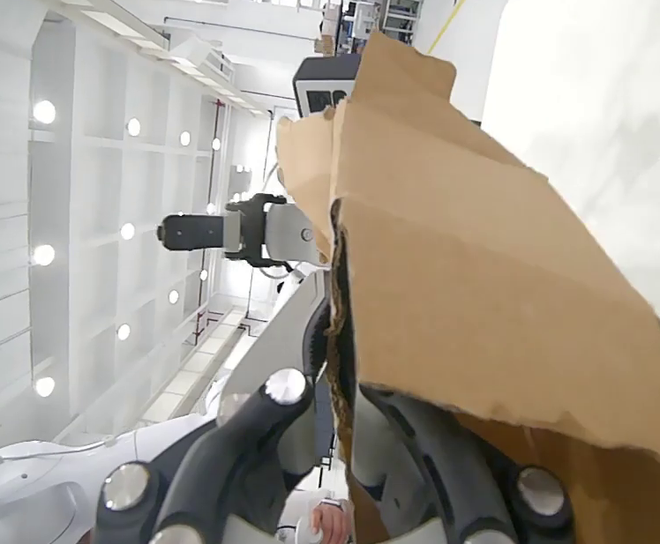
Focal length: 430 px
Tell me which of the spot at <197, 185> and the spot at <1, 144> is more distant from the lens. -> the spot at <197, 185>
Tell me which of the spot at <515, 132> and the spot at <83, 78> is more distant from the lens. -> the spot at <83, 78>
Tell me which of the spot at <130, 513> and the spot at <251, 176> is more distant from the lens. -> the spot at <251, 176>
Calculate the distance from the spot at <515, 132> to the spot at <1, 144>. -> 16.2 ft
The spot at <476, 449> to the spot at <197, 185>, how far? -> 23.3 ft
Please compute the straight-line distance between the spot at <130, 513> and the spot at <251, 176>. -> 22.9 ft
